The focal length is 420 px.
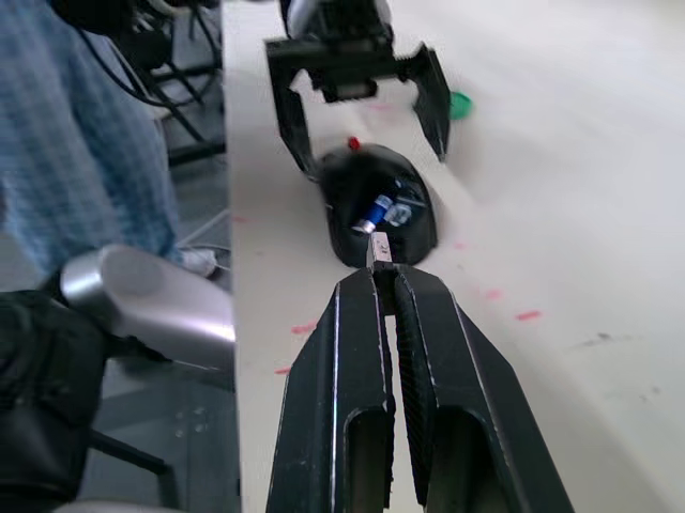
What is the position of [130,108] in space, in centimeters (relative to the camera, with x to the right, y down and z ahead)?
(-45.0, -30.4, 86.9)

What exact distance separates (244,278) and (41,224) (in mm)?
800

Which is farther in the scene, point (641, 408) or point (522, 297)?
point (522, 297)

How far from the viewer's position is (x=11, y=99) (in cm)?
66.2

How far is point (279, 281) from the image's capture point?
0.705 feet

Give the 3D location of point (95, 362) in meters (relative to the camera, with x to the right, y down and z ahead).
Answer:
(-0.197, 0.087, 0.327)

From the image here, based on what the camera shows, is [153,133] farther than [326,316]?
Yes

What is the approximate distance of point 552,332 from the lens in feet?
0.587

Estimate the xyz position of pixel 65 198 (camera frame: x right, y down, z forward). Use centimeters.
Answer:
(-53.9, -10.6, 79.9)

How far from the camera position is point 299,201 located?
26.1 centimetres

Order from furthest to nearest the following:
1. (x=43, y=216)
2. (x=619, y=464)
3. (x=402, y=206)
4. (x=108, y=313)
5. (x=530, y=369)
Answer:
(x=43, y=216) → (x=108, y=313) → (x=402, y=206) → (x=530, y=369) → (x=619, y=464)

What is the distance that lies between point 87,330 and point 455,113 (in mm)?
344

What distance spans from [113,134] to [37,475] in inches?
30.75

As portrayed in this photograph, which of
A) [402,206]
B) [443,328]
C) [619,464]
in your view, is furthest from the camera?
[402,206]

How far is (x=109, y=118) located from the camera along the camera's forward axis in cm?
84.6

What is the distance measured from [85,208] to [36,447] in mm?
688

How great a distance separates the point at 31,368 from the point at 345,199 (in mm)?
240

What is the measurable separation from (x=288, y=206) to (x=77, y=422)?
215 millimetres

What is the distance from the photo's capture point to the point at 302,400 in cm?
6.2

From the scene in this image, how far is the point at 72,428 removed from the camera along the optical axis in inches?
11.22

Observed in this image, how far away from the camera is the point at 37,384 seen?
27.4 cm

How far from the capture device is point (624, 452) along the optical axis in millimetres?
142

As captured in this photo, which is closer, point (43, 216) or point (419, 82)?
point (419, 82)
